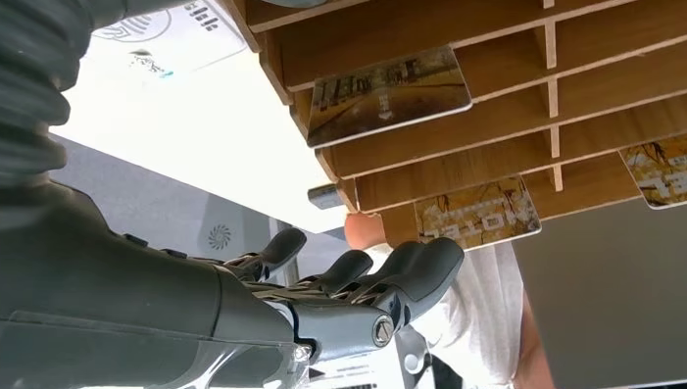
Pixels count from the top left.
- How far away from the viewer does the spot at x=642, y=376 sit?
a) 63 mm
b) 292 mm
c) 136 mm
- b) 292 mm
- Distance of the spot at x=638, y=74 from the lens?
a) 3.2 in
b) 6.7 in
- b) 6.7 in
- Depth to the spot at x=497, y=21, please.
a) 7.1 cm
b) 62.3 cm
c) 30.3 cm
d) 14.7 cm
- d) 14.7 cm
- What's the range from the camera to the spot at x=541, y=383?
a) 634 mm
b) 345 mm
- a) 634 mm
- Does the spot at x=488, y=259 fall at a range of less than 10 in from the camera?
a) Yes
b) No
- b) No
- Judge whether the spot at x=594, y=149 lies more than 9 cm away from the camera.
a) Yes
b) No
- a) Yes
